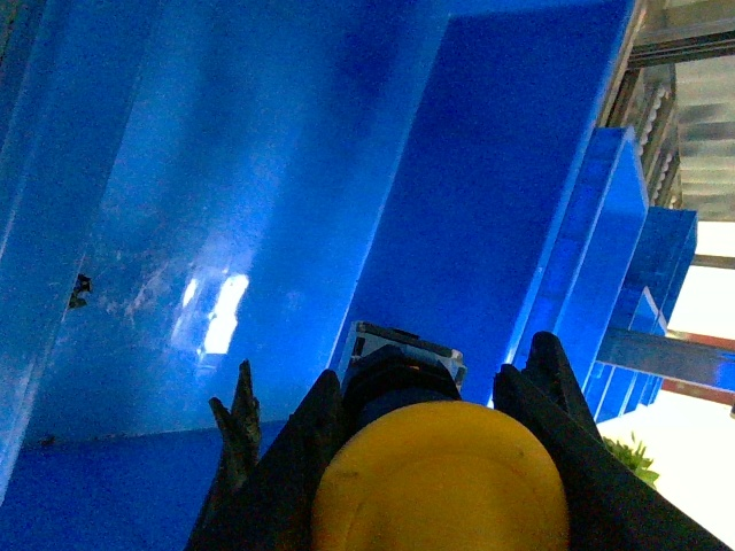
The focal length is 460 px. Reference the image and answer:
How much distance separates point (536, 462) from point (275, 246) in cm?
32.9

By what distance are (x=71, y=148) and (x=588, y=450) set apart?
0.126m

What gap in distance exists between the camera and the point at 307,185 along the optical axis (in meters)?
0.387

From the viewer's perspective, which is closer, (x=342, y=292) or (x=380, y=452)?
(x=380, y=452)

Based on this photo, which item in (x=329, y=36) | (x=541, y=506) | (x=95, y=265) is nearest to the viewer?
(x=541, y=506)

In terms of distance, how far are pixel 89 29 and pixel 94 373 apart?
9.44 inches

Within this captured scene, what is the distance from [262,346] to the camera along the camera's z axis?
0.388m

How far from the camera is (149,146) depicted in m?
0.281

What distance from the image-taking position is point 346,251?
0.440 metres

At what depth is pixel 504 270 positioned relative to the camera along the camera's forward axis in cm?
39.2

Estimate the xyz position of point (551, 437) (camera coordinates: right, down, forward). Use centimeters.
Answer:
(2.9, 2.5, 7.2)

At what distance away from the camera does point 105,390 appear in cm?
29.4

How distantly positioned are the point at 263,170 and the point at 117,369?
173 millimetres

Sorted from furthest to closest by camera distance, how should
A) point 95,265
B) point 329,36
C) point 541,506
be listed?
1. point 329,36
2. point 95,265
3. point 541,506

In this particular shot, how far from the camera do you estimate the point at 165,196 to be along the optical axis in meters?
0.295

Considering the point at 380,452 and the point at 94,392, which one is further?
the point at 94,392

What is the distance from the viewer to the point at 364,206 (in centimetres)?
44.6

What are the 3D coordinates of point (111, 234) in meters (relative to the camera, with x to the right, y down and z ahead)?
(-0.153, -0.029, 0.274)

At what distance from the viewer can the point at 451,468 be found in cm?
6.4

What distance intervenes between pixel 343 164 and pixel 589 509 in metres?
0.380

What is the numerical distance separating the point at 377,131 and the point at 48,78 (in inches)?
14.18

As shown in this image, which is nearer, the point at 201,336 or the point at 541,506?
the point at 541,506

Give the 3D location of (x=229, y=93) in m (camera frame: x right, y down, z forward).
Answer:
(-0.095, -0.130, 0.314)
